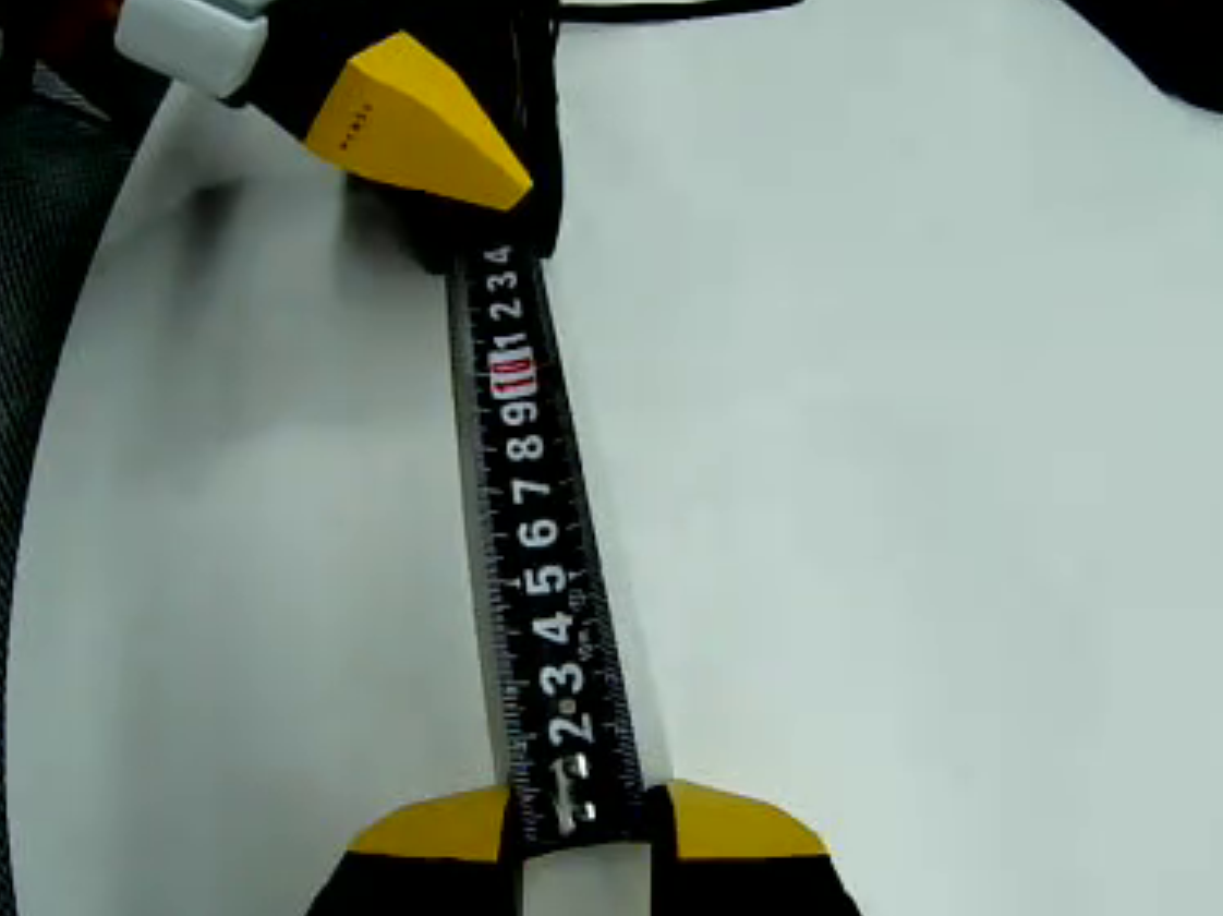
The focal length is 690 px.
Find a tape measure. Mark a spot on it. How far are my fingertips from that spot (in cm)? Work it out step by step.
Where the fingertips would meet: at (610, 759), depth ≈ 12.5 cm
Tape measure: at (551, 646), depth ≈ 11.8 cm
Forward = object depth − fingertip depth = 11.8 − 12.5 = -0.7 cm
Right of the fingertips ≈ -1.1 cm
Down from the fingertips ≈ -2.6 cm
Distance = √(forward² + right² + down²) = √((-0.7)² + (-1.1)² + (-2.6)²) = 2.9 cm
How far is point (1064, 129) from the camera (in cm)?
21.4
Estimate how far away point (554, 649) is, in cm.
11.8
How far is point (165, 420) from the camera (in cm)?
17.2
